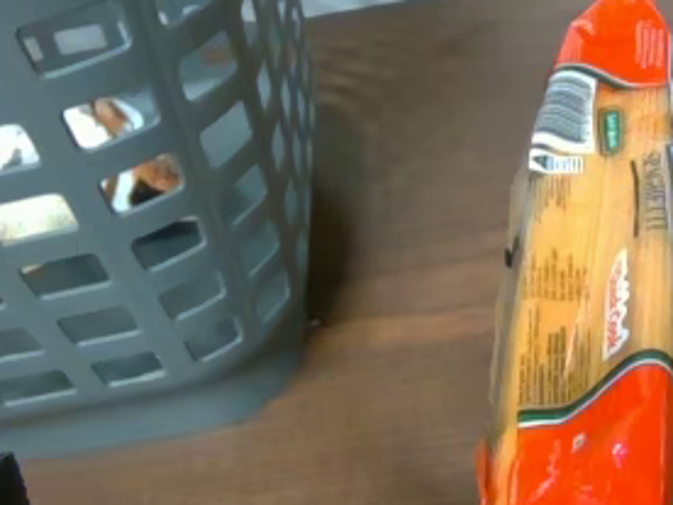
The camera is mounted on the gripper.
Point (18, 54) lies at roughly 0.19 meters from the camera.
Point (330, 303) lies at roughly 0.35 meters from the camera.
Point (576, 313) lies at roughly 0.25 meters from the camera.
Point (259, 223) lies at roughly 0.26 meters from the camera.
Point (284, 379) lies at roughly 0.31 meters from the camera.
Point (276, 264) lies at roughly 0.28 meters from the camera.
